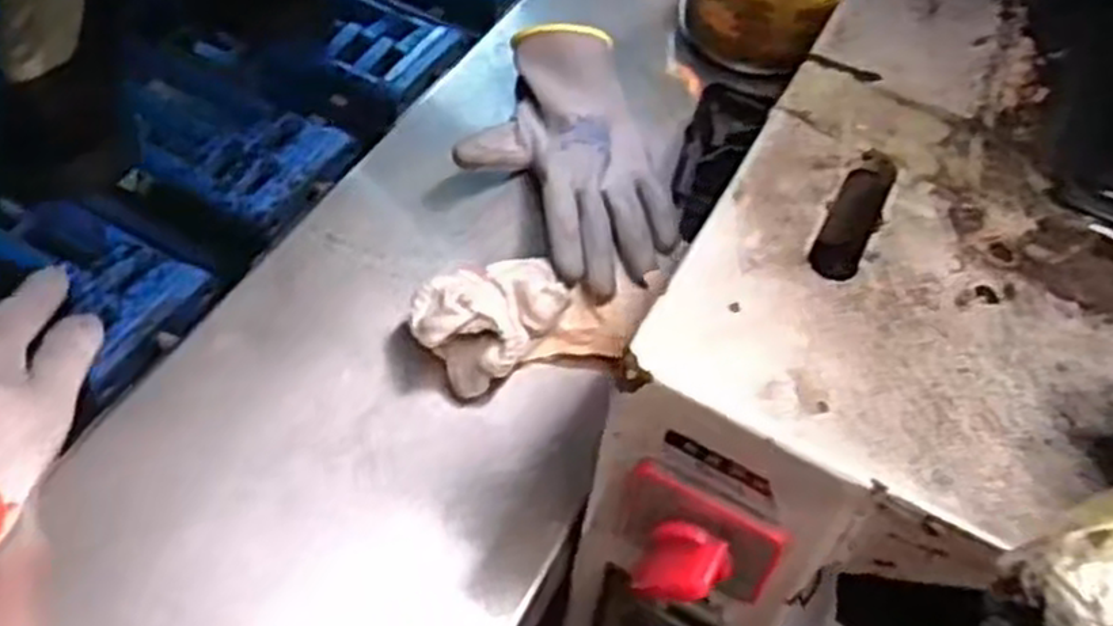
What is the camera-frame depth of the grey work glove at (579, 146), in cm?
60.9
